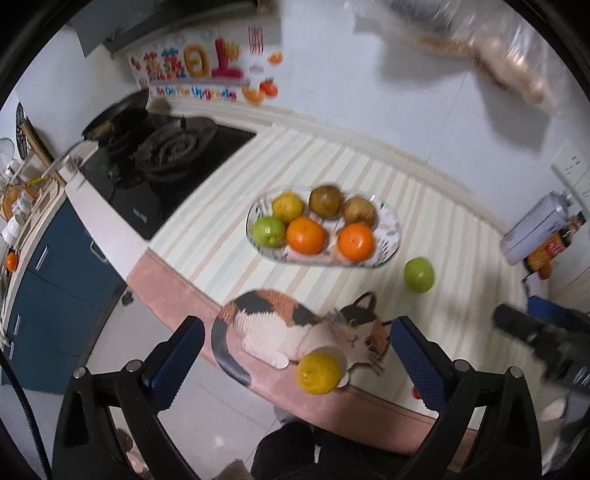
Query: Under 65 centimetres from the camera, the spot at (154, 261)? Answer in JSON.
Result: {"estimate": true}
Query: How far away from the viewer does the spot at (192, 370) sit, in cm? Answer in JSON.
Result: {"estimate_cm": 97.2}
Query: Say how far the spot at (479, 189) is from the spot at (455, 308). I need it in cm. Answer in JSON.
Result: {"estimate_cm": 30.1}
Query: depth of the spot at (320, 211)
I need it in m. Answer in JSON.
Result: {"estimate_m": 0.385}
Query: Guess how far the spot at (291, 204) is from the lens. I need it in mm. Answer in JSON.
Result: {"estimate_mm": 378}
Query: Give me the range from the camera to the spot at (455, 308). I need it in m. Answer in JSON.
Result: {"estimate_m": 0.345}
